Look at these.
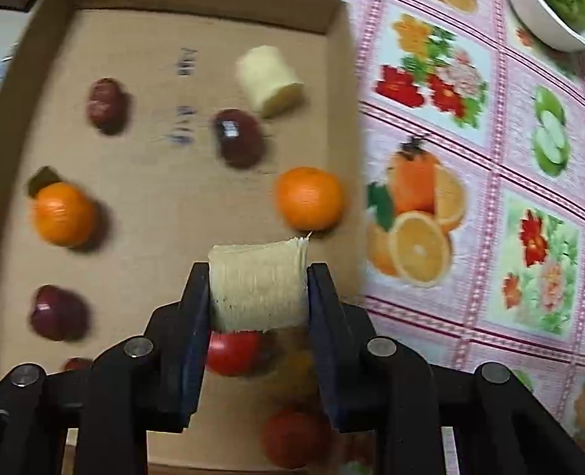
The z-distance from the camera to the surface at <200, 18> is 23 centimeters.
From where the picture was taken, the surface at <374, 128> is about 24 centimeters away.
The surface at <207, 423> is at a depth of 19 centimeters.
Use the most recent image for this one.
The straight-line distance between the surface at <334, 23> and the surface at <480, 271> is 20 centimeters.
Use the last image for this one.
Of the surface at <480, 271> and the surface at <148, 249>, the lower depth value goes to the surface at <148, 249>.
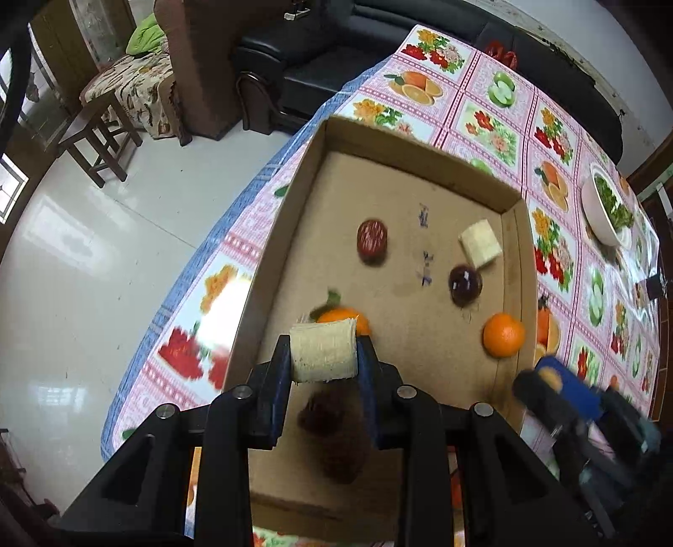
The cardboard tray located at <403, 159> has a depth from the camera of 21 centimeters.
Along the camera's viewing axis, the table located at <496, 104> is 27 centimeters out.
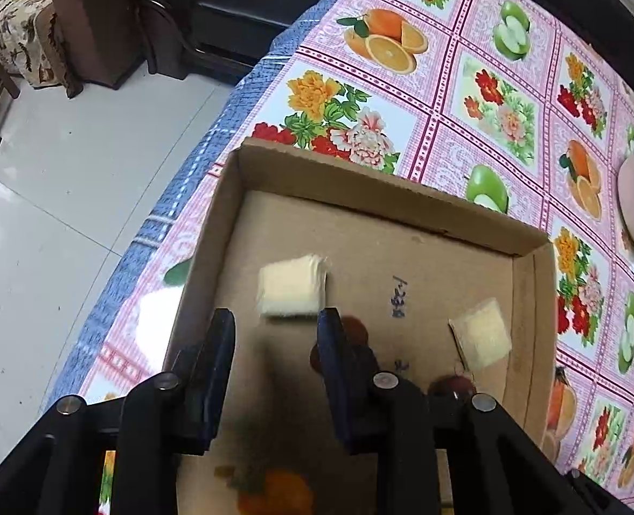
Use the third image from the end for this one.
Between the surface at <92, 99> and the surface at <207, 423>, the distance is 19 centimeters.
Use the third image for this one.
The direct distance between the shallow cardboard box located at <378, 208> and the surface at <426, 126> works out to 9 centimeters.
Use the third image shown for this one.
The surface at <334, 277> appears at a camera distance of 18 centimeters.
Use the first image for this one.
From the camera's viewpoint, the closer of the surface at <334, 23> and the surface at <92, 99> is the surface at <92, 99>.
